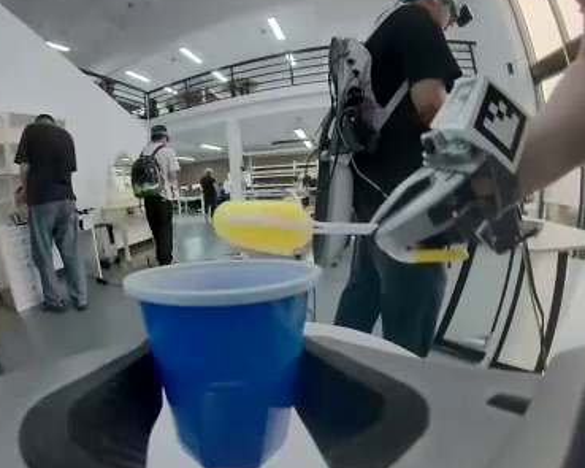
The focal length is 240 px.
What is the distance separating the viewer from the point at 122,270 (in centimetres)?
231.5

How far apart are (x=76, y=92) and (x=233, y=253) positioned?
3027 mm

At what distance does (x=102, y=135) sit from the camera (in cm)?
243.1

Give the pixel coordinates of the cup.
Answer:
(227, 356)

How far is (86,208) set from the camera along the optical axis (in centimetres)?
225.1

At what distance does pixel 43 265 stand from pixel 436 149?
233.0cm

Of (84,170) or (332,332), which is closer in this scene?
(332,332)

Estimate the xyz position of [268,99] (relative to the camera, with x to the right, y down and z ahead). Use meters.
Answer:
(-0.378, -2.735, 4.475)

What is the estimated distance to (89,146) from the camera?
2230 mm

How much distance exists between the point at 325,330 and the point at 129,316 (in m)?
1.717

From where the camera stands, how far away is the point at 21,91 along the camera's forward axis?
1198mm

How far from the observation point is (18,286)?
1137mm

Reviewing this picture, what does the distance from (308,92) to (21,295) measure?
5.323 metres

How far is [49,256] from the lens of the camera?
1279 millimetres

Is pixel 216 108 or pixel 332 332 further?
pixel 216 108

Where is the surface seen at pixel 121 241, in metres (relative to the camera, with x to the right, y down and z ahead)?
(-2.277, 0.122, 2.671)

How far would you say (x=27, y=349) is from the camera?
33.39 inches

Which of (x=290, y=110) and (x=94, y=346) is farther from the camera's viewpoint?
(x=290, y=110)
